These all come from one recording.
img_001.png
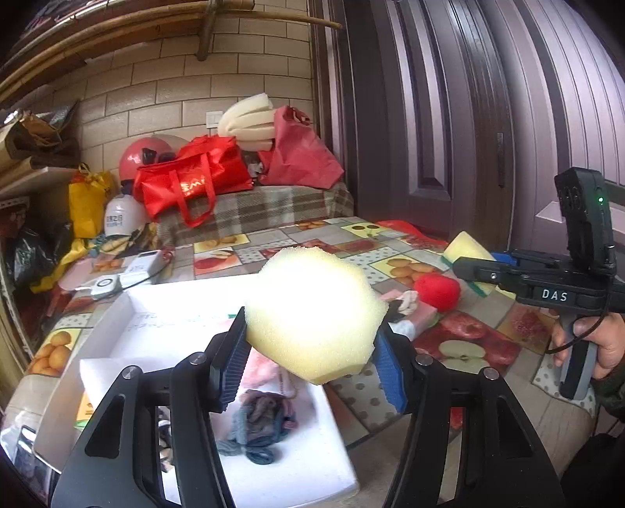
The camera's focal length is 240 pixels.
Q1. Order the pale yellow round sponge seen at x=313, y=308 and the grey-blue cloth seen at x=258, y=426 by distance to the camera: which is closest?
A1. The pale yellow round sponge.

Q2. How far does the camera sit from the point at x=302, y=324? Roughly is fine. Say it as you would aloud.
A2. Four inches.

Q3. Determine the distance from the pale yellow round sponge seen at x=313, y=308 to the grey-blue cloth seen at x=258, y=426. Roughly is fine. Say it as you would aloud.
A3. Four inches.

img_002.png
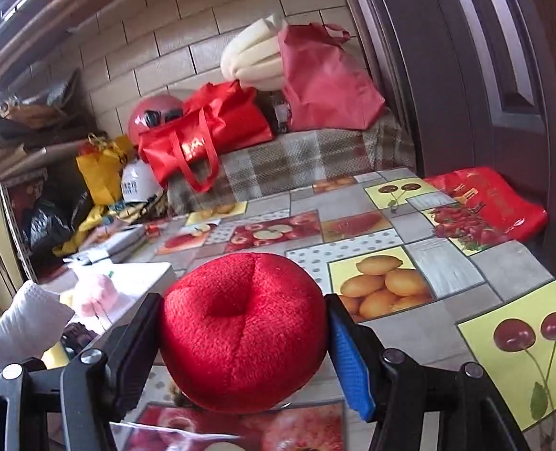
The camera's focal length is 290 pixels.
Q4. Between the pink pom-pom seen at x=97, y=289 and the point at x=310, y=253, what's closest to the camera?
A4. The pink pom-pom seen at x=97, y=289.

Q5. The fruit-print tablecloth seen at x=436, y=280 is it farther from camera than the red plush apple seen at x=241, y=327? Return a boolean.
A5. True

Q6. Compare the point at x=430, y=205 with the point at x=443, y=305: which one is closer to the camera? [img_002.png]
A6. The point at x=443, y=305.

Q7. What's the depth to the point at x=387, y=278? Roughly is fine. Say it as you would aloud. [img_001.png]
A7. Sixteen inches.

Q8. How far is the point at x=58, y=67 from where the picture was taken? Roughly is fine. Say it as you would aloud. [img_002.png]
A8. Forty-one inches.

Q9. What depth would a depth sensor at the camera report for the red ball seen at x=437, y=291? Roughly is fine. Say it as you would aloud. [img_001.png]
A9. Eleven inches.

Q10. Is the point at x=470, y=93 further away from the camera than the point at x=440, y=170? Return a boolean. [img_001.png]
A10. False

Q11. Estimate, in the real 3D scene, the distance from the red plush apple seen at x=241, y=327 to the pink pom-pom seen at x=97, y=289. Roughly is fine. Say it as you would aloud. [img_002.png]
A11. Eleven inches.

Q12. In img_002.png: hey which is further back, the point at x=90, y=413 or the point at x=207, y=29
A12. The point at x=207, y=29.

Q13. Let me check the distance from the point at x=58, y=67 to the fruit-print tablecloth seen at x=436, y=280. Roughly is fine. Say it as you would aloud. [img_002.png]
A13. Sixty-eight inches.

